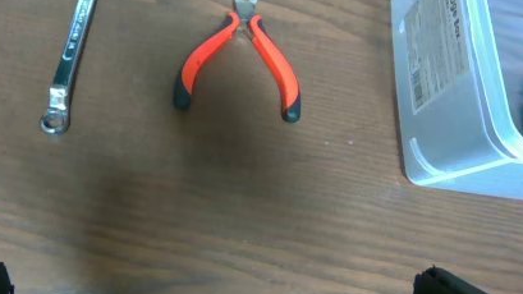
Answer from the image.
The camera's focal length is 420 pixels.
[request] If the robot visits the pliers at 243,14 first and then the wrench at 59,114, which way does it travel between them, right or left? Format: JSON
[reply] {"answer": "left"}
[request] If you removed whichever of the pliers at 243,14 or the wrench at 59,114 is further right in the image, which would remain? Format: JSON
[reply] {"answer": "the wrench"}
